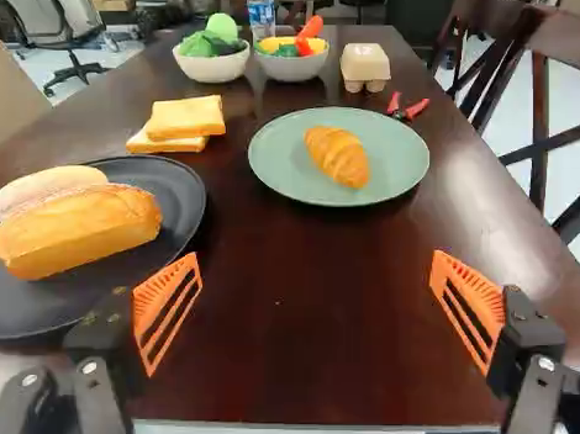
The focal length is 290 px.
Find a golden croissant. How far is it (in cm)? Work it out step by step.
Pixel: (337, 154)
Edges: (325, 174), (352, 134)
Size in pixels = √((352 - 325)² + (174 - 134)²) = 48 px
Actual size ≈ 6.4 cm
Distance from the camera = focal length × actual size / size in pixels = 290 × 6.4 / 48 = 38.7 cm
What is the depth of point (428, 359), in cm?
22.8
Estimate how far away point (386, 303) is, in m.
0.264
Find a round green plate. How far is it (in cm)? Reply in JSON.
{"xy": [272, 157], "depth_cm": 42.9}
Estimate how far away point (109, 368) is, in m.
0.104
